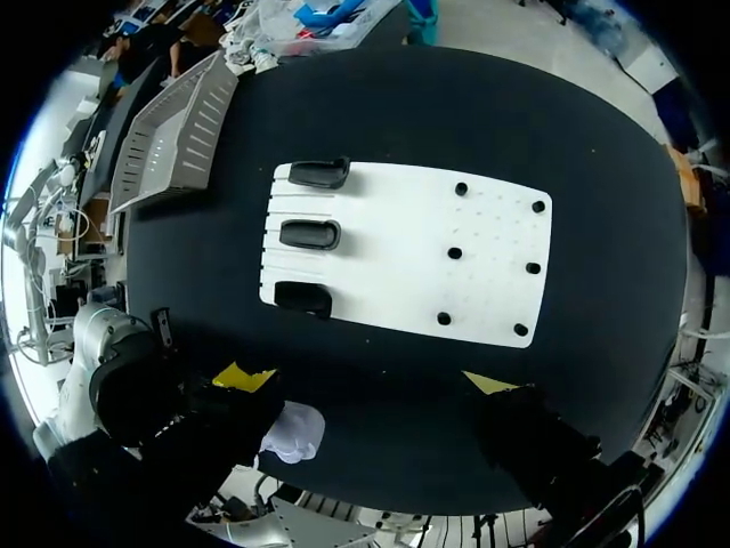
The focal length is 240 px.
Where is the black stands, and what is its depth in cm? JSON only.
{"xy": [310, 234], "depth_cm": 20.7}
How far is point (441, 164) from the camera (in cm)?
20.9
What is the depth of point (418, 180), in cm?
20.8
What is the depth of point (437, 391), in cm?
23.5
